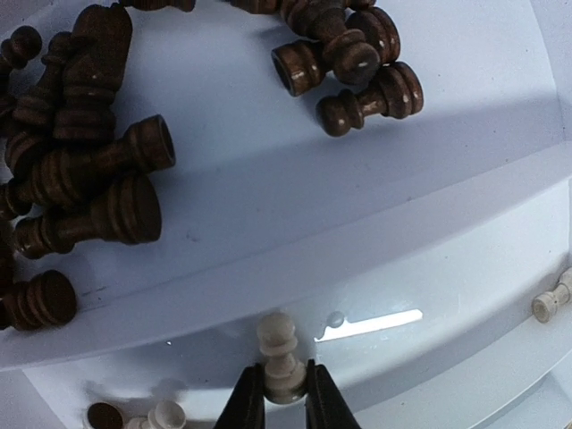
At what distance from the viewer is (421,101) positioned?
0.07 metres

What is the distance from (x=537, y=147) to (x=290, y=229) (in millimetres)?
108

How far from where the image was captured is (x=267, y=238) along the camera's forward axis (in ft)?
0.28

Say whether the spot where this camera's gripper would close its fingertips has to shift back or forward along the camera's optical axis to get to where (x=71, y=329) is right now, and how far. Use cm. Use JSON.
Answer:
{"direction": "back", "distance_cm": 1.7}

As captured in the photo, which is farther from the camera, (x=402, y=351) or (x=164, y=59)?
(x=402, y=351)

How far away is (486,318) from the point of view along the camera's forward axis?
0.10 metres

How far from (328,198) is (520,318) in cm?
11.7

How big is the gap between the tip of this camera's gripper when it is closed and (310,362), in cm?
1.0

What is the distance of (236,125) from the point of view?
0.257 feet

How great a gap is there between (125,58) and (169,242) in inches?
2.05

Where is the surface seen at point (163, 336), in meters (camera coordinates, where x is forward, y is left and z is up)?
(0.084, 0.035, -0.037)

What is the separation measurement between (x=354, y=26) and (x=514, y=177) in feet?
0.27

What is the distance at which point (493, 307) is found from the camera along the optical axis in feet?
0.34

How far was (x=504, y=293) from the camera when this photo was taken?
0.340ft

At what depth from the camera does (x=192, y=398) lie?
9.4 cm

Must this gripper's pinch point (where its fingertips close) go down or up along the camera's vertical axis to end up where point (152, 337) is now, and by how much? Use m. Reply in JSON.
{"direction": "up", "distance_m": 0.018}

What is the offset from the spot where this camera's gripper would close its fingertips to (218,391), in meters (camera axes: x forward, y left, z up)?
(0.002, 0.024, -0.008)

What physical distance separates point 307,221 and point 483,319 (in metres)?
0.09

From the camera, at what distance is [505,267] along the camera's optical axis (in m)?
0.10

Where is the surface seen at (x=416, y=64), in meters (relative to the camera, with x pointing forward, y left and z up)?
(0.081, -0.043, 0.047)

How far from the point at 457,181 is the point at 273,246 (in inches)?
2.52

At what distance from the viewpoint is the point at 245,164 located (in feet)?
0.27

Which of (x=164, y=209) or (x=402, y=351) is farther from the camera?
(x=402, y=351)

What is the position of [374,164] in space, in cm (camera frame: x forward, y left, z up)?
(8.5, -2.8, 1.5)

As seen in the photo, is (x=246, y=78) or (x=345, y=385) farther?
(x=345, y=385)
